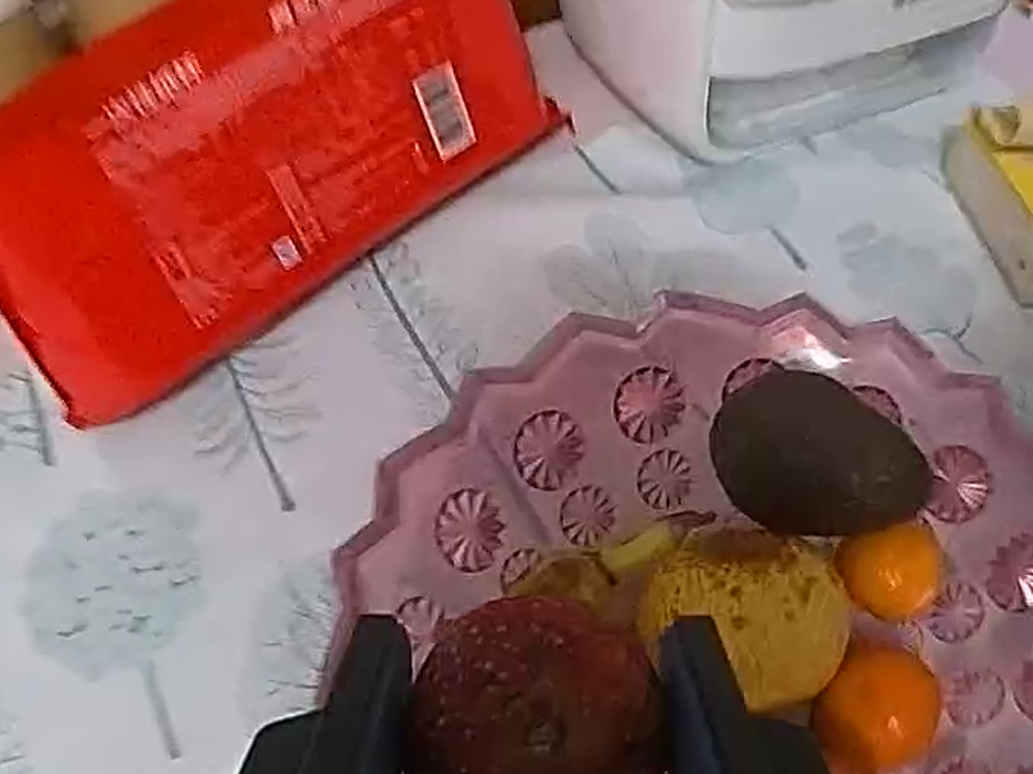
Does the avocado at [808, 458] come in wider than 5 centimeters?

Yes.

If the robot picked up the avocado, would it need to carry it left or right to reach the pink scalloped fruit plate at [580, 444]?

Left.

